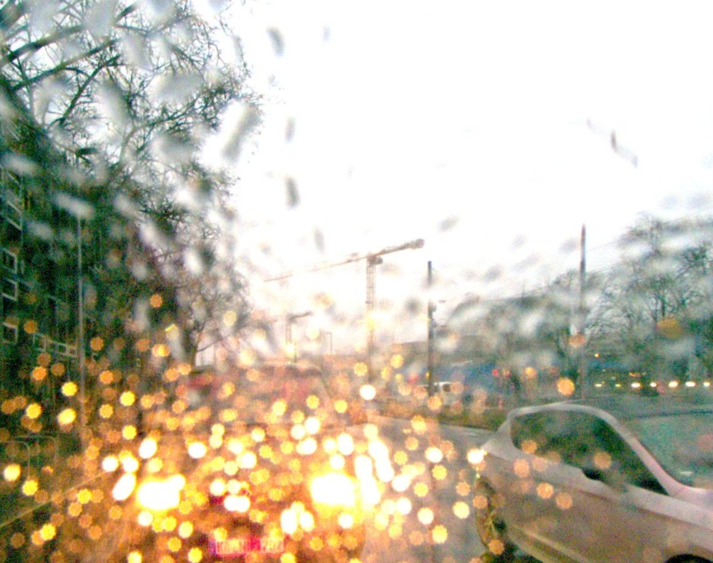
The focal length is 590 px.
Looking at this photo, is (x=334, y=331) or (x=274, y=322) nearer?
(x=274, y=322)

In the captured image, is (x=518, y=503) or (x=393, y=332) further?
(x=393, y=332)

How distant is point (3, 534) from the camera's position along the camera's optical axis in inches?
260

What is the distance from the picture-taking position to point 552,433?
5006 mm

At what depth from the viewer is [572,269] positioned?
77612 mm

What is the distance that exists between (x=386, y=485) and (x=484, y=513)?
505 centimetres

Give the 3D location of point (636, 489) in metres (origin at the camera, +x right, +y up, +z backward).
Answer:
(2.54, -1.95, -5.64)

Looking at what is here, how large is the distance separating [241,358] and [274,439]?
57401mm

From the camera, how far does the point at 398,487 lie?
33.3 feet

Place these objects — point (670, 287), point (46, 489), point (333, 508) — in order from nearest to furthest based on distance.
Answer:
point (333, 508), point (46, 489), point (670, 287)

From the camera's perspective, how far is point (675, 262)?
203 feet

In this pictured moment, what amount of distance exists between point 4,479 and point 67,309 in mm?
36033

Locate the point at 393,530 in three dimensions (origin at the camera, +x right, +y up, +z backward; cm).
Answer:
(45, -298, -681)

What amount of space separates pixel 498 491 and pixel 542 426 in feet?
2.25

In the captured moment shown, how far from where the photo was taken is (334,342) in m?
68.3

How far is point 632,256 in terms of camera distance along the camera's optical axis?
63.2 meters

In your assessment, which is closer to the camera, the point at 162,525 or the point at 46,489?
the point at 162,525

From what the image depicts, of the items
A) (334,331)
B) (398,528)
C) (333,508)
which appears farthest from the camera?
(334,331)

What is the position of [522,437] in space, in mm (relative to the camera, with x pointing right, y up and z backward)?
(1403, -1376, -5230)

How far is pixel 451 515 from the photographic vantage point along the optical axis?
25.2 feet

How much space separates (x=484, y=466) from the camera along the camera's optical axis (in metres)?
5.73

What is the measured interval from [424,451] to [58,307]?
105 feet

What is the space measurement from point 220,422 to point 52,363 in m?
39.5
